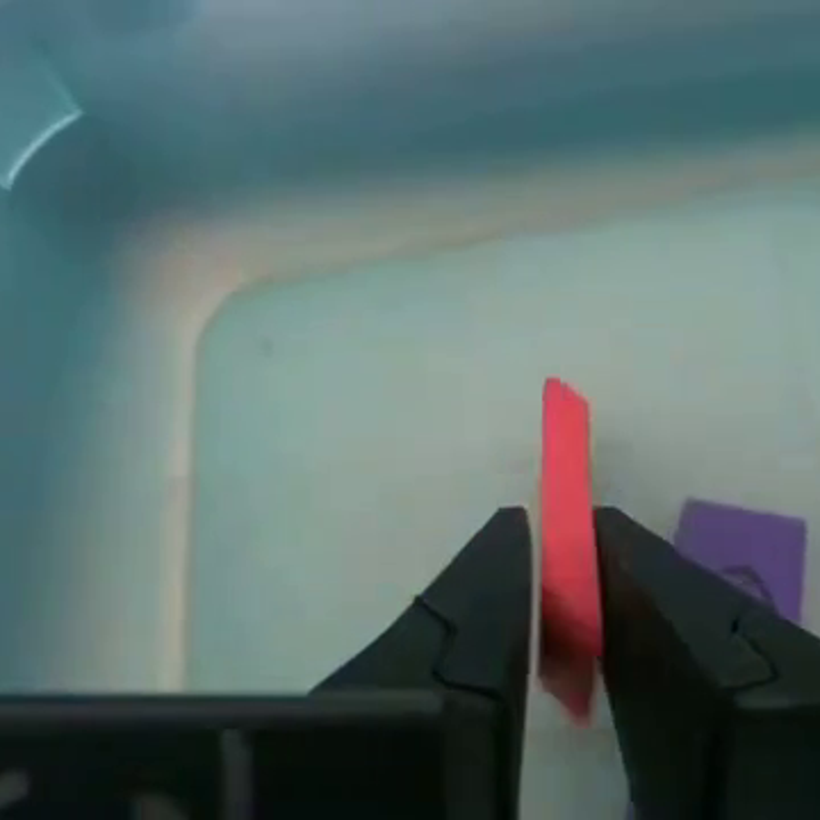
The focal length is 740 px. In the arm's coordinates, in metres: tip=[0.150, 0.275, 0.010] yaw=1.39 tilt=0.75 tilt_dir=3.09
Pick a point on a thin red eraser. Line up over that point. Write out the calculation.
Thin red eraser: at (568, 525)
Going straight down, the gripper lands at: (561, 545)
Error right in the image ≈ 0.001 m
Error up in the image ≈ 0.000 m
Image right, in the arm's axes = (cos(yaw), sin(yaw)) = (cos(1.39), sin(1.39)) = (0.180, 0.984)
Image up, in the arm's axes = (-sin(yaw), cos(yaw)) = (-0.984, 0.180)
Move = error right * image right + error up * image up = 0.001 * (0.180, 0.984) + 0.000 * (-0.984, 0.180) = (0.000, 0.001) m
Goal = tip + move = (0.150, 0.275) + (0.000, 0.001) = (0.150, 0.276) m
Length of the move = sqrt(0.000^2 + 0.001^2) = 0.001 m
Lined up before the move (within 0.02 m)? 0.001 < 0.02, so yes
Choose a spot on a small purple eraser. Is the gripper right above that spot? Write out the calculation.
Small purple eraser: at (743, 559)
Going straight down, the gripper lands at: (561, 545)
Error right in the image ≈ 0.028 m
Error up in the image ≈ -0.001 m
Image right, in the arm's axes = (cos(yaw), sin(yaw)) = (cos(1.39), sin(1.39)) = (0.180, 0.984)
Image up, in the arm's axes = (-sin(yaw), cos(yaw)) = (-0.984, 0.180)
Move = error right * image right + error up * image up = 0.028 * (0.180, 0.984) + (-0.001) * (-0.984, 0.180) = (0.006, 0.027) m
Goal = tip + move = (0.150, 0.275) + (0.006, 0.027) = (0.156, 0.302) m
Length of the move = sqrt(0.006^2 + 0.027^2) = 0.028 m
Lined up (within 0.02 m)? 0.028 >= 0.02, so no
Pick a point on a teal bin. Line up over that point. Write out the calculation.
Teal bin: at (58, 274)
Going straight down, the gripper lands at: (561, 545)
Error right in the image ≈ -0.089 m
Error up in the image ≈ 0.051 m
Image right, in the arm's axes = (cos(yaw), sin(yaw)) = (cos(1.39), sin(1.39)) = (0.180, 0.984)
Image up, in the arm's axes = (-sin(yaw), cos(yaw)) = (-0.984, 0.180)
Move = error right * image right + error up * image up = -0.089 * (0.180, 0.984) + 0.051 * (-0.984, 0.180) = (-0.066, -0.078) m
Goal = tip + move = (0.150, 0.275) + (-0.066, -0.078) = (0.084, 0.197) m
Length of the move = sqrt((-0.066)^2 + (-0.078)^2) = 0.102 m
Lined up before the move (within 0.02 m)? 0.102 >= 0.02, so no
